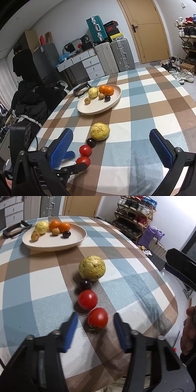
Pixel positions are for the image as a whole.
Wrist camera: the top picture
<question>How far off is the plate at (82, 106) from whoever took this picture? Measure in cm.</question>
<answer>Approximately 44.8 centimetres.</answer>
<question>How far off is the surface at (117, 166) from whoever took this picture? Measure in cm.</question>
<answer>Approximately 16.5 centimetres.</answer>
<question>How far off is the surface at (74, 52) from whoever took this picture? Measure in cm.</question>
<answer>Approximately 238.0 centimetres.</answer>
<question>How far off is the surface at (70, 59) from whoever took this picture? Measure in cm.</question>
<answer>Approximately 210.6 centimetres.</answer>
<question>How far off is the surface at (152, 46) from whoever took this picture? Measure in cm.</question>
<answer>Approximately 206.2 centimetres.</answer>
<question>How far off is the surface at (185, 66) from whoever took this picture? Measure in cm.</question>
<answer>Approximately 97.1 centimetres.</answer>
